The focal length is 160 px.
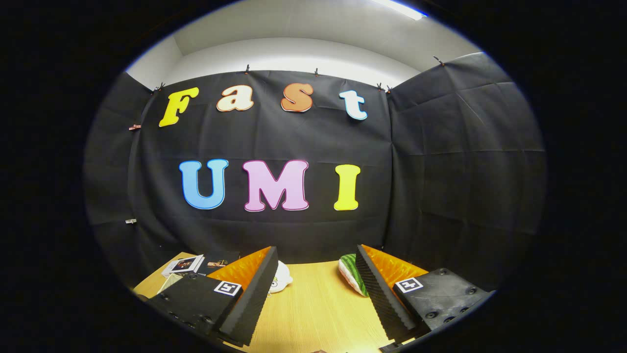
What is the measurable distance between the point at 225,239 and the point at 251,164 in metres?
0.537

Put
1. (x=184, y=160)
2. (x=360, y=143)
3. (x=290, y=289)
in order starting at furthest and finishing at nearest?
1. (x=360, y=143)
2. (x=184, y=160)
3. (x=290, y=289)

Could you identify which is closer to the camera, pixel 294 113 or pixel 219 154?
pixel 219 154

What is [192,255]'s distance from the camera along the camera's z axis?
67.6cm

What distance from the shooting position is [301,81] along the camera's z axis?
0.913m

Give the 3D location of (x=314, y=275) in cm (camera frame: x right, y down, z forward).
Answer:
(-1.8, 51.9, 66.1)

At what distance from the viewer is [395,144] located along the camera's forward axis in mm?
1044

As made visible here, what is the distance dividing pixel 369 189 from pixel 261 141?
0.748 meters

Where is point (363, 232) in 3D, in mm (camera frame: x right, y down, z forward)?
(304, 384, 1006)

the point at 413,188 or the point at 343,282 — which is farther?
the point at 413,188

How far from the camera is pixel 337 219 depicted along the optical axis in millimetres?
960

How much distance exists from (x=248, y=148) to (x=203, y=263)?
729 millimetres

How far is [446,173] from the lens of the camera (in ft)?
2.206

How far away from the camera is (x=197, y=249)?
715 mm

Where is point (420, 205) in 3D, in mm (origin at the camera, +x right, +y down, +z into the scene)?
(623, 159, 827)

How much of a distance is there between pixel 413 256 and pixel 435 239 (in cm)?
21.1

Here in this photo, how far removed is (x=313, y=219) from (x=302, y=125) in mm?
648

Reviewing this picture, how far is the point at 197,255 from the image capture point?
2.327 ft

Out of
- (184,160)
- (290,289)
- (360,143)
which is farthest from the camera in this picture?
(360,143)

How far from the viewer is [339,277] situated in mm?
628

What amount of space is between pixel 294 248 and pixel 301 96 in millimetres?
1104

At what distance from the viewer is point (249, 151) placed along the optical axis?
0.828 meters

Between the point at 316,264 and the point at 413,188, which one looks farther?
the point at 413,188
